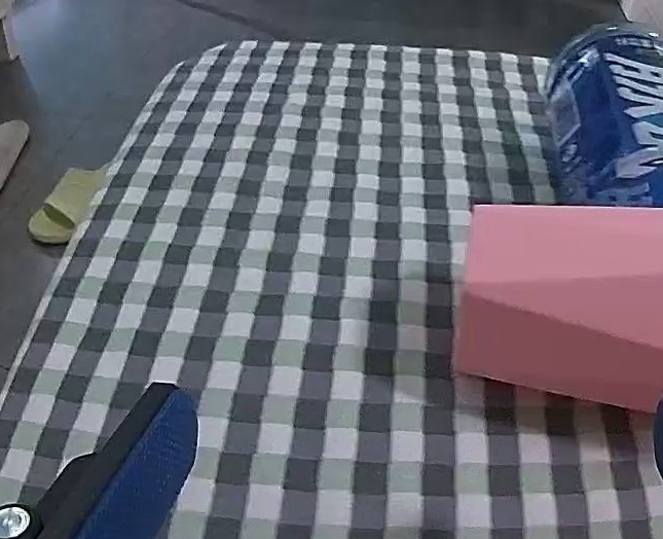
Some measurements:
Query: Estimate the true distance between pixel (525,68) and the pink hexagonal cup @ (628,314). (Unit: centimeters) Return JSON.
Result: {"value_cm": 23.0}
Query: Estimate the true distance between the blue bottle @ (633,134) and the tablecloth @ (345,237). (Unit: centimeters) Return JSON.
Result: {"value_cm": 11.0}
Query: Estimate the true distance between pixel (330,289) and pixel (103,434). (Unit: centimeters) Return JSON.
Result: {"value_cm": 9.1}
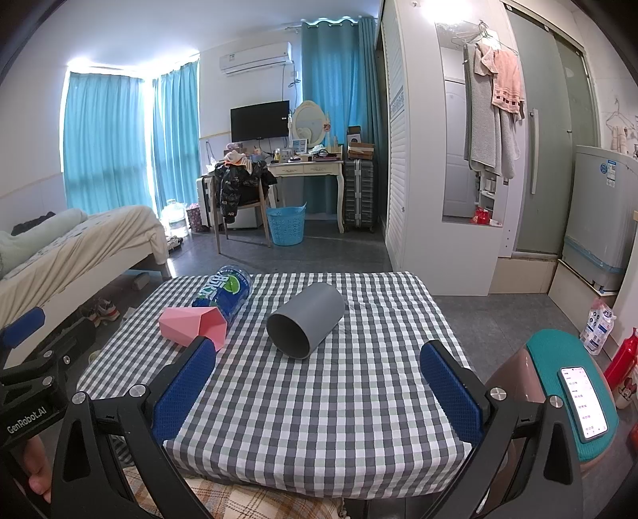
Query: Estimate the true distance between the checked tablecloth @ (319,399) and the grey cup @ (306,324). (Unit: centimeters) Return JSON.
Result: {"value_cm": 9.1}
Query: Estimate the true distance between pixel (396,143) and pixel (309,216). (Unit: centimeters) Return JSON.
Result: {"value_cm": 147.9}
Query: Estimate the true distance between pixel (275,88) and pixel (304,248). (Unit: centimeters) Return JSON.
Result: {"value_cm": 193.6}
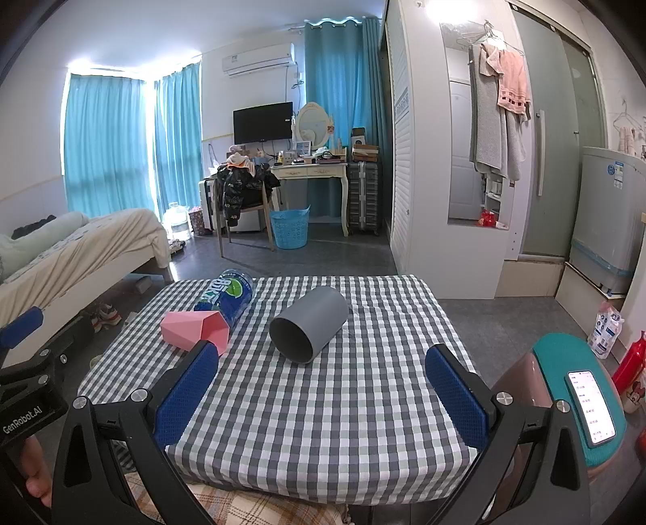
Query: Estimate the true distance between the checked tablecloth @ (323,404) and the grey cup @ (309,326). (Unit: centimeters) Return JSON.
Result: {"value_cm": 9.3}
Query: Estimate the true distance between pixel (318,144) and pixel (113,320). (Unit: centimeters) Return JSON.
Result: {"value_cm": 242.4}
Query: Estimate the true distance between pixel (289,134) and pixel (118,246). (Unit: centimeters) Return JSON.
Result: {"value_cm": 206.0}
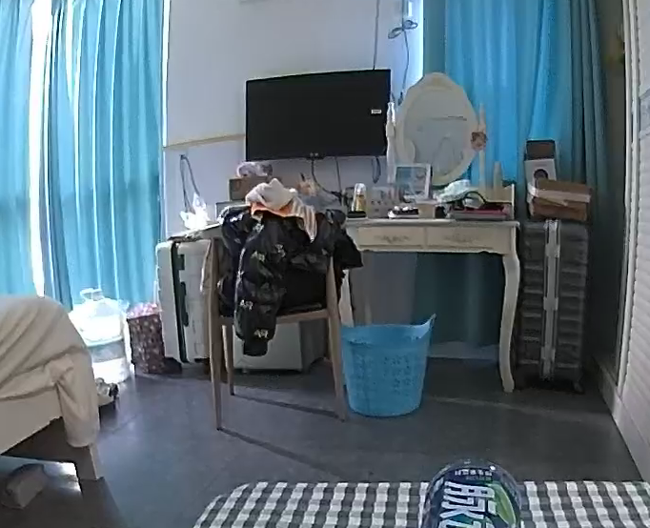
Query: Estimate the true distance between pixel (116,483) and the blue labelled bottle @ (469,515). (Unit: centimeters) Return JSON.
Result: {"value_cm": 157.1}
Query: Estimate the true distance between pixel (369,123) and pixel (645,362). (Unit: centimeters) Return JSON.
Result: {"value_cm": 172.8}
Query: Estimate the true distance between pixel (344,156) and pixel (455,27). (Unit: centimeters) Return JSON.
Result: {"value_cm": 84.8}
